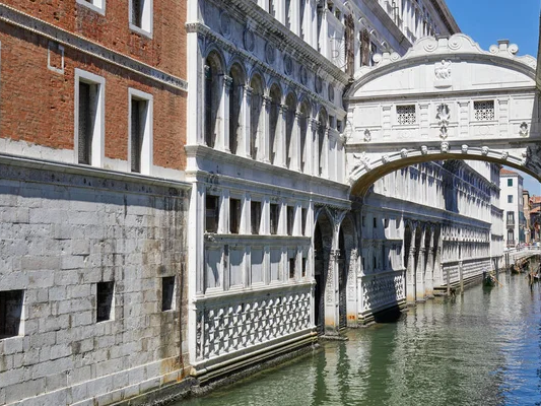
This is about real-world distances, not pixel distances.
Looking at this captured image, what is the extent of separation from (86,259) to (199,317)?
3.66m

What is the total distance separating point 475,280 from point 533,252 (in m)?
19.0

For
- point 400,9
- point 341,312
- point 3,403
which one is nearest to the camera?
point 3,403

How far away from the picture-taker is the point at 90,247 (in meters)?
12.3

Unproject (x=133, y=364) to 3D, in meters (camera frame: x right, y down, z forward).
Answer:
(-2.20, 2.59, 13.38)

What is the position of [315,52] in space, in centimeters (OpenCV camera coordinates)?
(116, -393, 2169)

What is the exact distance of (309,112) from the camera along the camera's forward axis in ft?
72.1

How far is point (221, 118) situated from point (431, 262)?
26.1 m

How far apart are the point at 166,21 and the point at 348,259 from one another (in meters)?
13.3

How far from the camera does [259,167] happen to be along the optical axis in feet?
59.9

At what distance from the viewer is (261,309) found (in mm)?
18270

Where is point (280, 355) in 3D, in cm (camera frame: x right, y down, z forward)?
(23, 352, 1922)

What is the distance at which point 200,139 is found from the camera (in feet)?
51.2

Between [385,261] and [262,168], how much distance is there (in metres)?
13.5

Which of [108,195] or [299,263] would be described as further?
[299,263]

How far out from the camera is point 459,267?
48.7m

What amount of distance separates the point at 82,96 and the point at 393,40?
21871 millimetres

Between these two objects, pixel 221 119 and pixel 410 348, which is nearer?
pixel 221 119

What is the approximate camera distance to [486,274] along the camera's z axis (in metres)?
55.0

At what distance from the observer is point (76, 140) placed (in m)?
12.1

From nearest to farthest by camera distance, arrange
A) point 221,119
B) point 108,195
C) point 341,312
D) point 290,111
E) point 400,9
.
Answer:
point 108,195
point 221,119
point 290,111
point 341,312
point 400,9

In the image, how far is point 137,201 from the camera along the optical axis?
13583 millimetres

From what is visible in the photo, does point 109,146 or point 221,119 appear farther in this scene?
point 221,119
